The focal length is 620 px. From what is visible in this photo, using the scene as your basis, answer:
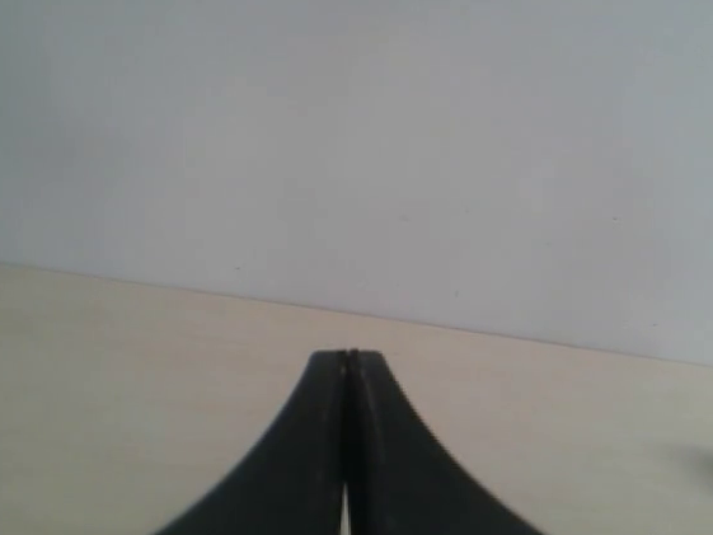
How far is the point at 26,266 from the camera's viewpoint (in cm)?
66.9

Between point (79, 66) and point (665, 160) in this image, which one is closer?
point (79, 66)

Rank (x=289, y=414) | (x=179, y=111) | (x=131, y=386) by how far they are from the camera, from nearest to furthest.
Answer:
(x=289, y=414) → (x=131, y=386) → (x=179, y=111)

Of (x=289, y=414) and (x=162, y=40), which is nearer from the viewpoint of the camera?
(x=289, y=414)

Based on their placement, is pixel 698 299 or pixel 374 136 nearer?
pixel 374 136

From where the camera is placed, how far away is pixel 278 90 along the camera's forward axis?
1.964 ft

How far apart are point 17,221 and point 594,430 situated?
0.597m

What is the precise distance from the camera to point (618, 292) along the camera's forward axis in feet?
2.376

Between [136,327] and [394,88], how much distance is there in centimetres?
34.0

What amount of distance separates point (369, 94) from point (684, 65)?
0.313 meters

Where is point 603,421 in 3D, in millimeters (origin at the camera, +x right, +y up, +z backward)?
(227, -141, -595)

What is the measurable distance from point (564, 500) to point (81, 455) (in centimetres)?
34.6

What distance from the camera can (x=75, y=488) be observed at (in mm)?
406

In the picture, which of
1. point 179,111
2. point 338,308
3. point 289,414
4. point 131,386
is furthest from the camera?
point 338,308

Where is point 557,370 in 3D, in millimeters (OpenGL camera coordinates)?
(210, -107, -671)

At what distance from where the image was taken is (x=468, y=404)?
1.904ft

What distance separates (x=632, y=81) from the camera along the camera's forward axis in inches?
24.51

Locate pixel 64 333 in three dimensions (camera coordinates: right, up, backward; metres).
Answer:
(-0.265, -0.059, -0.571)

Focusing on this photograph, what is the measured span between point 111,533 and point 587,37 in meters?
0.571

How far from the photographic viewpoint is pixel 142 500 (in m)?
0.407

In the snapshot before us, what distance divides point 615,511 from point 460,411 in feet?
0.464

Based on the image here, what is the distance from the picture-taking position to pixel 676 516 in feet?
1.596

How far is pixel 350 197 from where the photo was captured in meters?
0.651
